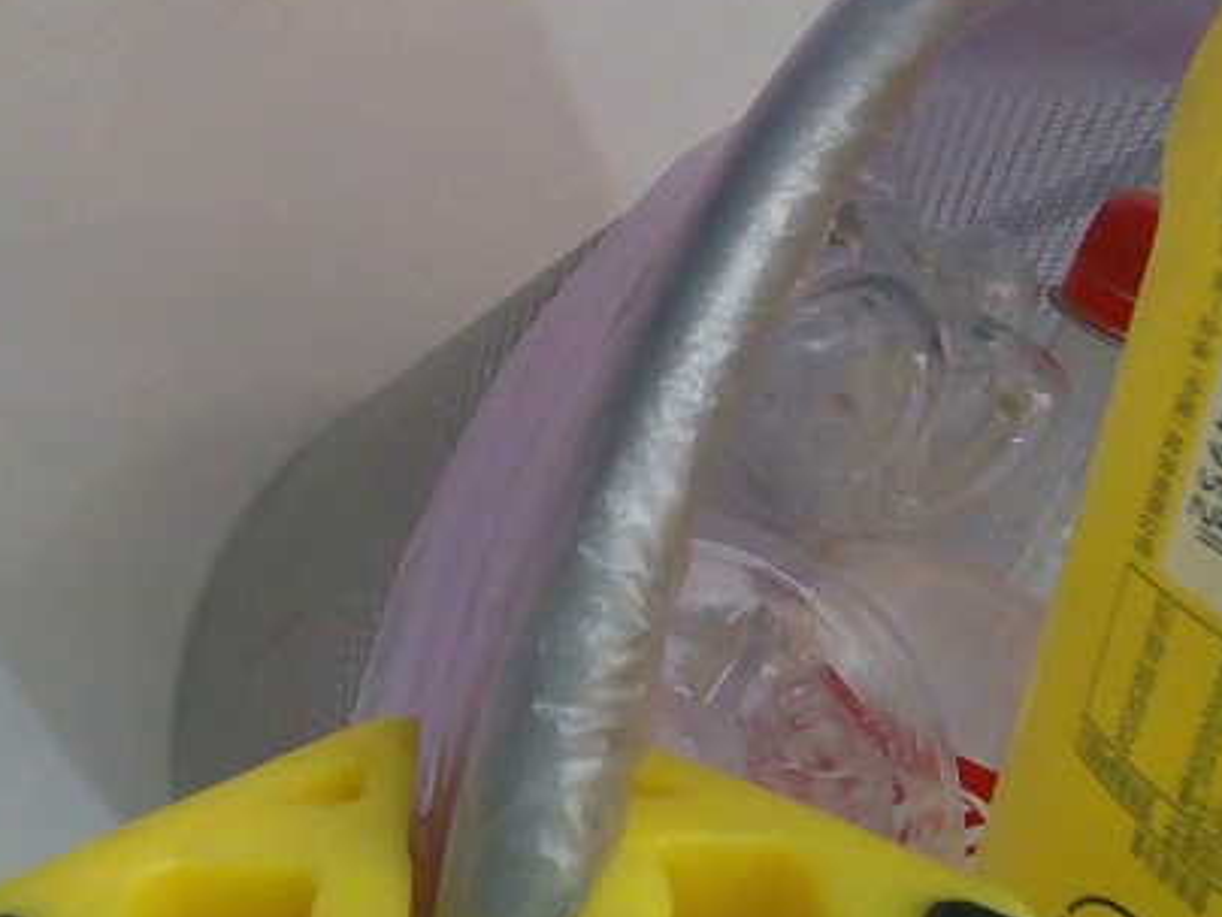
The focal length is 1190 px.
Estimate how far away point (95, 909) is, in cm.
6.5
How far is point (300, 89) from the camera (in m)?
0.37
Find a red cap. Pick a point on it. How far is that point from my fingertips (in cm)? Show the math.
Where the fingertips would meet: pixel (478, 786), depth ~ 9.4 cm
Red cap: pixel (1105, 276), depth ~ 17.8 cm
Ahead = object depth - fingertip depth = 17.8 - 9.4 = 8.4 cm
Right of the fingertips ~ 9.6 cm
Down from the fingertips ~ -4.5 cm
Straight-line distance = sqrt(ahead**2 + right**2 + down**2) = sqrt(8.4**2 + 9.6**2 + (-4.5)**2) = 13.5 cm
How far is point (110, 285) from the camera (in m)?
0.34
